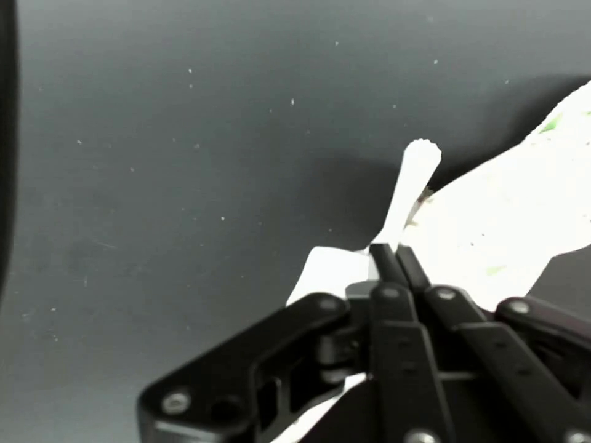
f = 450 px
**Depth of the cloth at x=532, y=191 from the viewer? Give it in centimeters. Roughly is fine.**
About 20 cm.

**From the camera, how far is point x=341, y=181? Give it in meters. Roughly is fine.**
About 0.24 m.

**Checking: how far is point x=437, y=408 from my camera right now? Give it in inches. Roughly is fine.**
About 3 in.

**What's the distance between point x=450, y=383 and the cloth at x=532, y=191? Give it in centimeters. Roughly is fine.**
About 14 cm.

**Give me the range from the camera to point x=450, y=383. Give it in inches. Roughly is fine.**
About 4 in.

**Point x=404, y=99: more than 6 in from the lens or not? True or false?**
True.

